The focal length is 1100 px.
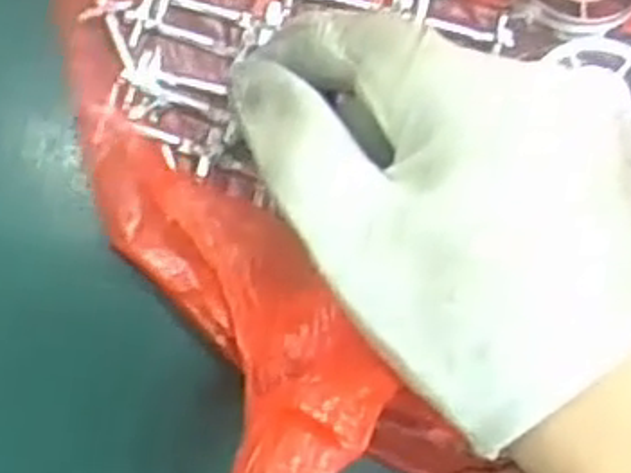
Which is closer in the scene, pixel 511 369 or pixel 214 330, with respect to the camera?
pixel 511 369

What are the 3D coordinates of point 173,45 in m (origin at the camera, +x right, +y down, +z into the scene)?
(-0.042, -0.057, 0.325)

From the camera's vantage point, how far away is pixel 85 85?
0.30 m

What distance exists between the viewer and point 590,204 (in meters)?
0.27

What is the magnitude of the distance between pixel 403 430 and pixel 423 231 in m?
0.09

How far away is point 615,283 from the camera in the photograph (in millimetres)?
265

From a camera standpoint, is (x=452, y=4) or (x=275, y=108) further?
(x=452, y=4)

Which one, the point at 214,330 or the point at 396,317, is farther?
the point at 214,330

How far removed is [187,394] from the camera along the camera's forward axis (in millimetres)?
328

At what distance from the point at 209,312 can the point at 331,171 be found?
6.1 cm

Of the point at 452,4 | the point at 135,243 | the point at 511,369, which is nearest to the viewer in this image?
the point at 511,369

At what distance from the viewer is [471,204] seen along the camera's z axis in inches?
10.12

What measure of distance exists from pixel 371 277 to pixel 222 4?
0.11 meters

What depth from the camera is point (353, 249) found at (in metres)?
0.27

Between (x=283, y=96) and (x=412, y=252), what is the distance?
0.05m

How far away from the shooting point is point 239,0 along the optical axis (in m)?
0.33

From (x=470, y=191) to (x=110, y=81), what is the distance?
4.36 inches

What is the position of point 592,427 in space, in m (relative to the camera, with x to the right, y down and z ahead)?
(0.063, 0.044, 0.266)

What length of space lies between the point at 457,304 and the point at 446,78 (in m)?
0.05

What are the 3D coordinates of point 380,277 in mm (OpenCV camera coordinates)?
(15, 10, 268)

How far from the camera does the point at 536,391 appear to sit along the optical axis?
26.0 centimetres

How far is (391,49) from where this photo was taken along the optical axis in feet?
0.90

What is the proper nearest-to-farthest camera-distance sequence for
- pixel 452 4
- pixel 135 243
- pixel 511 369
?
pixel 511 369, pixel 135 243, pixel 452 4
